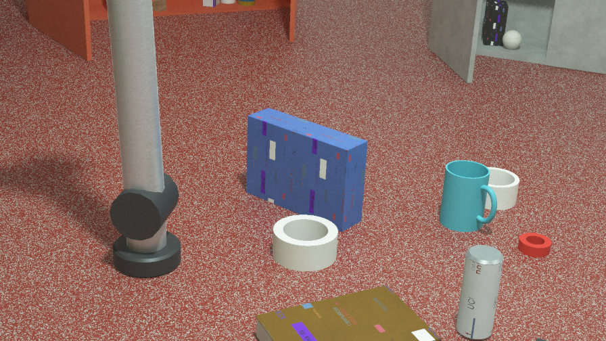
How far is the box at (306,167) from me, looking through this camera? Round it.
Somewhere near 5 ft.
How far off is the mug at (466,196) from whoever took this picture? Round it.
It's roughly 5 ft from the lens.
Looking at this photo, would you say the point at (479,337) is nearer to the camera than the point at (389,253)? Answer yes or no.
yes
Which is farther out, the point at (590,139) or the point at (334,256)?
I think the point at (590,139).
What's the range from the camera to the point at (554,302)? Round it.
Roughly 4 ft.
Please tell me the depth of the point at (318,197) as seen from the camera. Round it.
About 5 ft from the camera.
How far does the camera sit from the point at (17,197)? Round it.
The depth is 5 ft.
